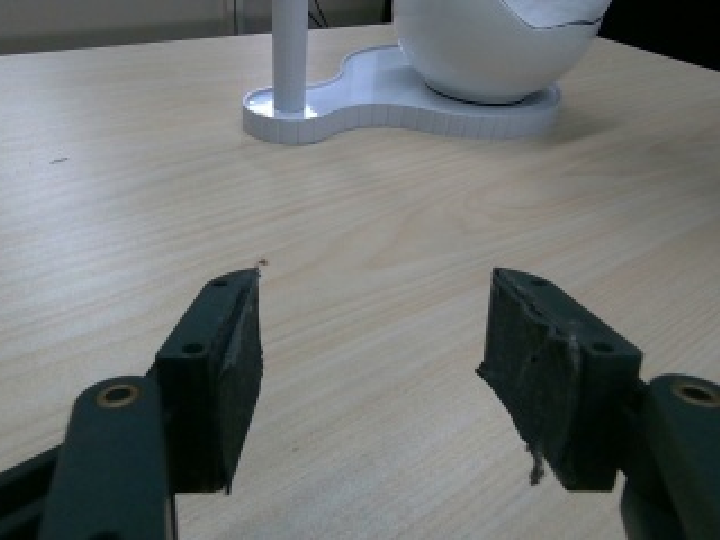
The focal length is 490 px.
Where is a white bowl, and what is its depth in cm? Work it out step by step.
Pixel: (489, 59)
Edges: (403, 51), (586, 51)
Span in pixels = 586 - 403 = 183 px
Actual span ≈ 11.4 cm
Distance = focal length × actual span / span in pixels = 490 × 11.4 / 183 = 30.5 cm
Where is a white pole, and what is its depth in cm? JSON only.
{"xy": [284, 70], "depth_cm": 28.6}
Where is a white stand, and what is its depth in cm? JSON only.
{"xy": [379, 95], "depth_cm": 32.9}
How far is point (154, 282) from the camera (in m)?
0.189
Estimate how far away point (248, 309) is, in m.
0.091
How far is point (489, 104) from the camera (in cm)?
33.4
